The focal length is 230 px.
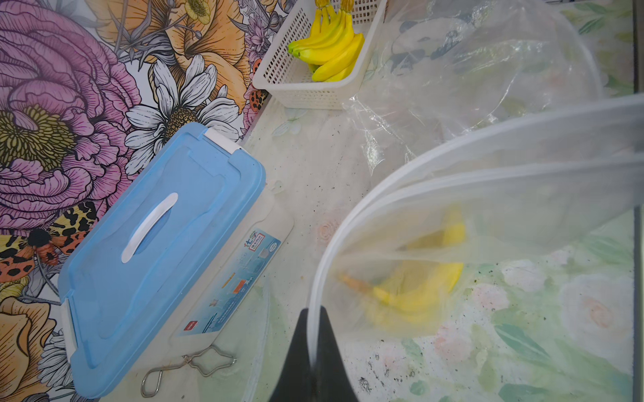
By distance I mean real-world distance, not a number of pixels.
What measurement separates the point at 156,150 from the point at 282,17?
1.741ft

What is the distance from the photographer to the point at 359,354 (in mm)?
327

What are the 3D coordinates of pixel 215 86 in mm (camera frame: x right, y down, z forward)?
(-247, -252, 563)

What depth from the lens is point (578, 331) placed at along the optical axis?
26.2cm

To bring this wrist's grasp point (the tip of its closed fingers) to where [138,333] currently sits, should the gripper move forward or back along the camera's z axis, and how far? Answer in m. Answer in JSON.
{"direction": "forward", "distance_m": 0.170}

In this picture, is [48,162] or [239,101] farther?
[239,101]

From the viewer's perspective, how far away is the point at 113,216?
0.379 m

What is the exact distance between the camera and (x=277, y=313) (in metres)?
0.396

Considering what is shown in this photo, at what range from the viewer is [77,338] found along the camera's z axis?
11.53 inches

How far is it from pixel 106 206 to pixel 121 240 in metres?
0.138

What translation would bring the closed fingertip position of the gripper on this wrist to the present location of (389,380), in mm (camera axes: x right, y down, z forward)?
(101, 184, 208)

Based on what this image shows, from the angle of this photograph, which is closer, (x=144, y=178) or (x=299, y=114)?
(x=144, y=178)

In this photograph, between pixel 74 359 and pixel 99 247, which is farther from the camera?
pixel 99 247

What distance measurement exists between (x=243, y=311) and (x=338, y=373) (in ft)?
1.364

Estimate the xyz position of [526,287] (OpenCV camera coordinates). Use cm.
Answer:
(27.5, 11.3, 29.3)

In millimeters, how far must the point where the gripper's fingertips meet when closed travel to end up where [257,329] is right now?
362

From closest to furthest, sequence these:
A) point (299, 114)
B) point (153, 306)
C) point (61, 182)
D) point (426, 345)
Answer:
point (153, 306) < point (426, 345) < point (61, 182) < point (299, 114)

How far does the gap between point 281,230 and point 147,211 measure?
0.213m

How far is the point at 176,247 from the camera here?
11.85 inches

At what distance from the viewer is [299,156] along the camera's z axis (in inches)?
20.99

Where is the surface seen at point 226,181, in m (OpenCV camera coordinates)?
(-0.125, -0.018, 0.320)

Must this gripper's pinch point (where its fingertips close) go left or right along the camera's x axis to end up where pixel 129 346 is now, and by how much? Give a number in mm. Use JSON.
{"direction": "left", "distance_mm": 215}

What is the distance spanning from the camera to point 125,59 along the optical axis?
0.411 meters

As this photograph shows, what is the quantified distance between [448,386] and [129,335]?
391mm

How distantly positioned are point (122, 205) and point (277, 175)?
28.7 cm

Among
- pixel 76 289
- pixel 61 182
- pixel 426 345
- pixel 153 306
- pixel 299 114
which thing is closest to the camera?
pixel 153 306

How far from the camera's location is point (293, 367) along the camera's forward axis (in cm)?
6.4
